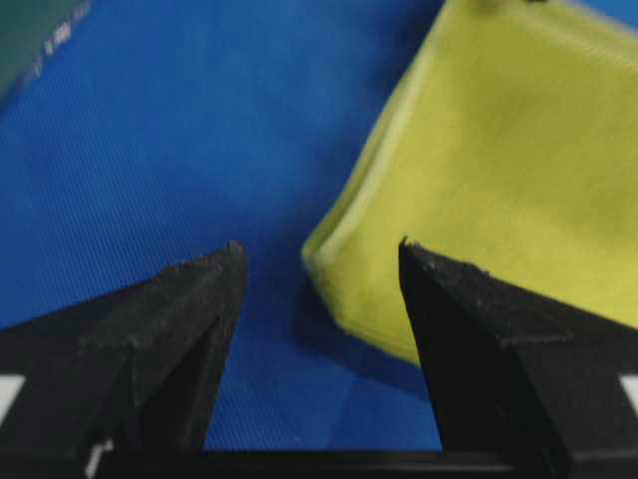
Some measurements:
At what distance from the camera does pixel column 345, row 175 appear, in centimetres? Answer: 22.5 centimetres.
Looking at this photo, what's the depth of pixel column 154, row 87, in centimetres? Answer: 24.5 centimetres.
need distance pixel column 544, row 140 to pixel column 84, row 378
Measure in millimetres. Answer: 194 millimetres.
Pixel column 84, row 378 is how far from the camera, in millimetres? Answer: 72 millimetres.
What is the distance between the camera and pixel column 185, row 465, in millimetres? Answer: 71 millimetres.
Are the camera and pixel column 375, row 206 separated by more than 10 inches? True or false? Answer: False.
